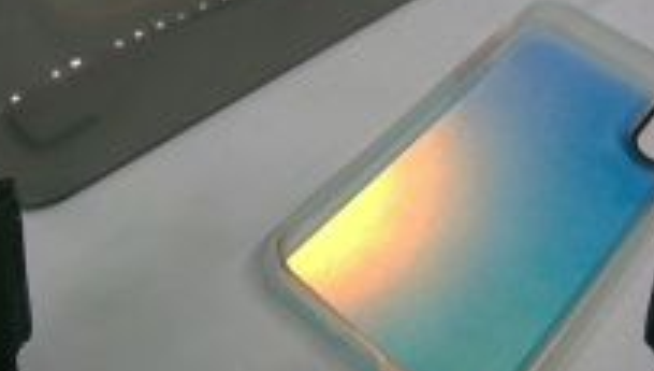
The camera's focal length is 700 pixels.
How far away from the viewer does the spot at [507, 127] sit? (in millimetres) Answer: Approximately 226 millimetres.
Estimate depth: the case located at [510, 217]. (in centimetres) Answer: Approximately 20.7 centimetres.
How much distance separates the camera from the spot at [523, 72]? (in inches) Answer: Approximately 9.5 inches.
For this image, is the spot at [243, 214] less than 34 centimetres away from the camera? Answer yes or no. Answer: Yes.
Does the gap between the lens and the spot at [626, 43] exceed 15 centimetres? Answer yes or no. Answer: Yes.
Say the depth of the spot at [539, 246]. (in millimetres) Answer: Approximately 202 millimetres.
